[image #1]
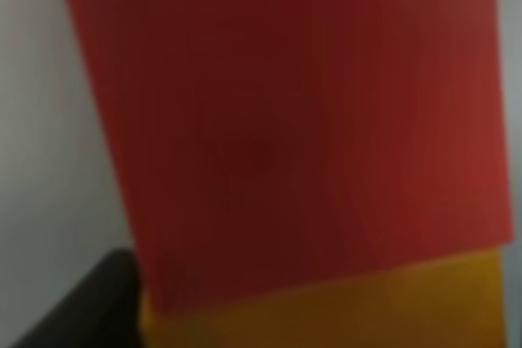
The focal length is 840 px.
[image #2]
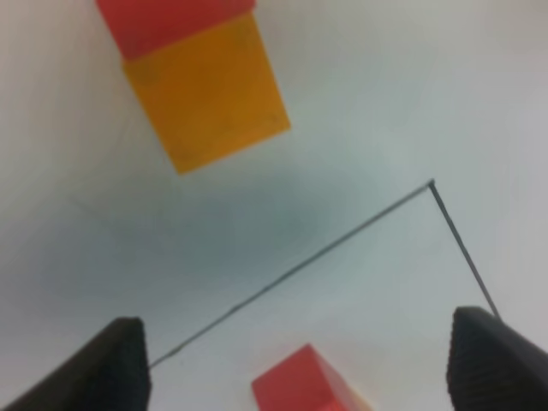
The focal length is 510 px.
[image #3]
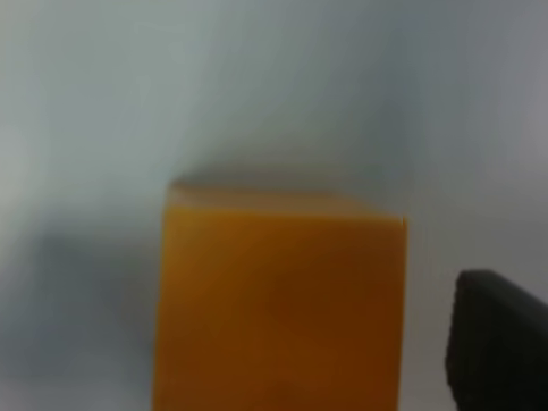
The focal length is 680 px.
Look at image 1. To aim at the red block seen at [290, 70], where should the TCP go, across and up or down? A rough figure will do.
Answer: 1 cm left and 4 cm up
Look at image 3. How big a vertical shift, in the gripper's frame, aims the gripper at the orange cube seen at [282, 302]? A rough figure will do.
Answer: 1 cm up
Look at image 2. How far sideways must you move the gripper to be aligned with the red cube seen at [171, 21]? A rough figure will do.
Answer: 3 cm left
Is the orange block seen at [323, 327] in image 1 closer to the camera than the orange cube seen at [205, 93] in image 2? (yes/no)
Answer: Yes
